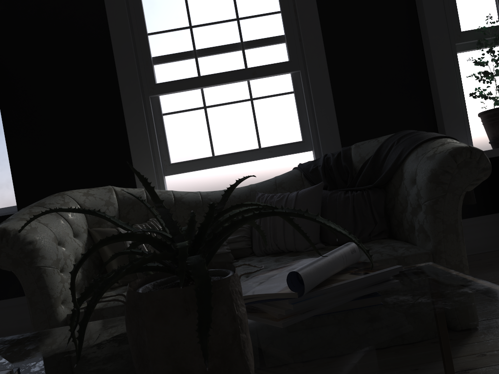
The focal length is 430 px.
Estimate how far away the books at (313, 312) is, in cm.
108.5
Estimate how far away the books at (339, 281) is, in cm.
108.5
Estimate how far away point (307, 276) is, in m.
1.022
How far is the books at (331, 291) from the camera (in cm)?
108.6
